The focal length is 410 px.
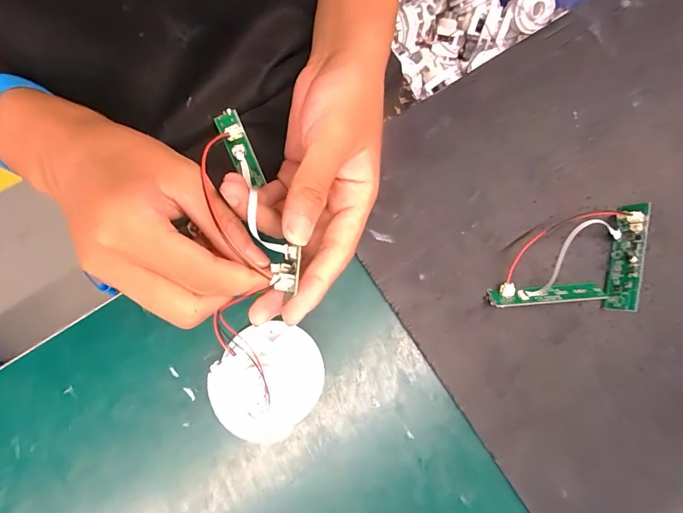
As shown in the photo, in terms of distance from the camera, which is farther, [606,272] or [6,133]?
[606,272]

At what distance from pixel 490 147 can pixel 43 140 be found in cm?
29.9

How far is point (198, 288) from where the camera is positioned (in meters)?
0.191

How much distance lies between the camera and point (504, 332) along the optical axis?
0.984 ft

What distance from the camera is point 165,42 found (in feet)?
0.775

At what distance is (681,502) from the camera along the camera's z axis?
0.896ft

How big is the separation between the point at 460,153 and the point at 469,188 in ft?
0.096

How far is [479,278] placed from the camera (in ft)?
1.006

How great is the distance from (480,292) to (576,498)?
0.148 m

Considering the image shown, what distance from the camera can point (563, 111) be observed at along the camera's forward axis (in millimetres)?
331

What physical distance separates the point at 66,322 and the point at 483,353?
1.152 metres

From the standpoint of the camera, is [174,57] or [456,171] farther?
[456,171]

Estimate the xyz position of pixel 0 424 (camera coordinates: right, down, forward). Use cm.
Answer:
(-23.5, 11.6, 28.0)

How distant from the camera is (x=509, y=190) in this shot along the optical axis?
31.3 centimetres

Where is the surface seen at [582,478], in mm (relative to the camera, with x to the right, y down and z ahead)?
(163, 150, 281)

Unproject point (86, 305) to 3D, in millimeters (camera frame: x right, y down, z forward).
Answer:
(-706, 134, 1121)

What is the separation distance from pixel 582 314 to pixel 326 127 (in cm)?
23.7

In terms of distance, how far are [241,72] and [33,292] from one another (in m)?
1.120

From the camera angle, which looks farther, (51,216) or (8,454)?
(51,216)

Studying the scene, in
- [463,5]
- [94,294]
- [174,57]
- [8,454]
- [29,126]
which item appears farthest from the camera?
[94,294]

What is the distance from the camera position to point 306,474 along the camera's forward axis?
0.930 ft

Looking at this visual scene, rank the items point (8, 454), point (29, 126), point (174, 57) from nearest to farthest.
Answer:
point (29, 126) < point (174, 57) < point (8, 454)

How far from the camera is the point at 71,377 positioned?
287mm
